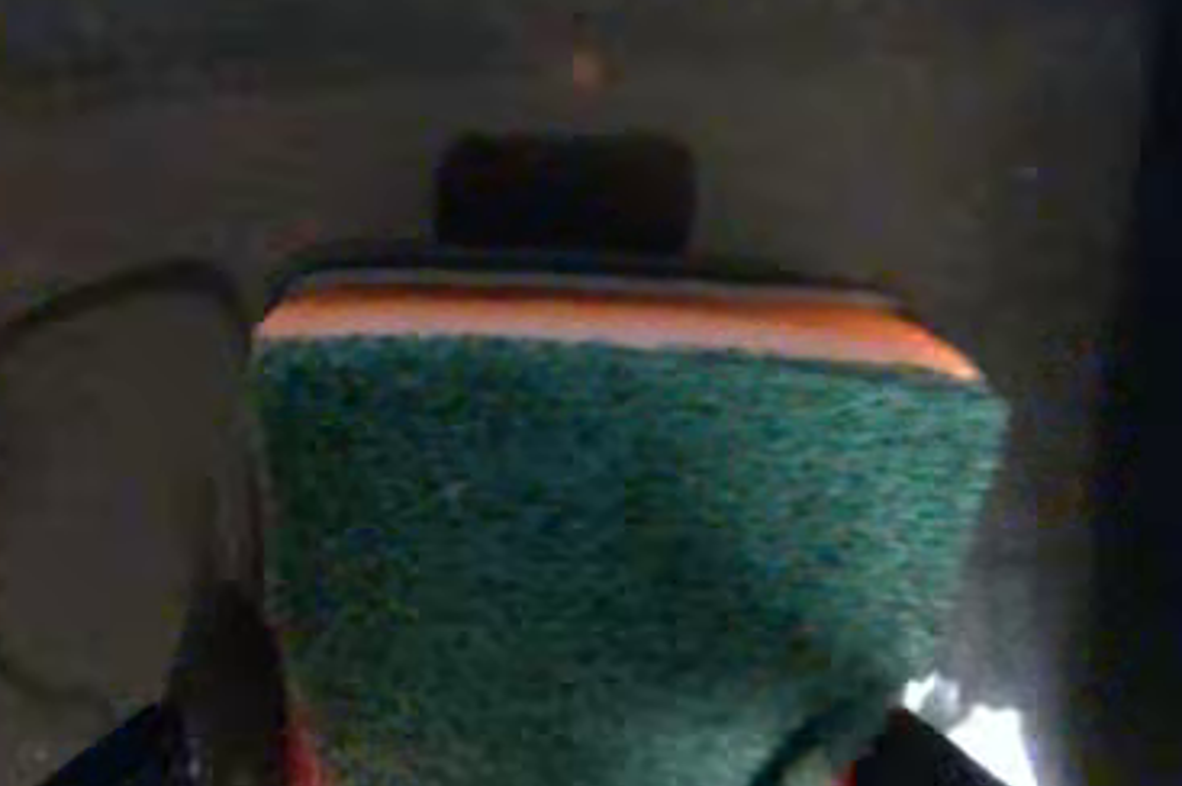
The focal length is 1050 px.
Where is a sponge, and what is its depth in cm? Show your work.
Position in the image: (619, 542)
Endpoints: (281, 649), (932, 649)
Size in pixels = 932 - 281 = 651 px
True size ≈ 5.2 cm
Depth = focal length · true size / size in pixels = 1050 · 5.2 / 651 = 8.4 cm
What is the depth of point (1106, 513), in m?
0.11
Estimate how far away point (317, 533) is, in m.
0.08
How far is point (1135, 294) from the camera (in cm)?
10.4
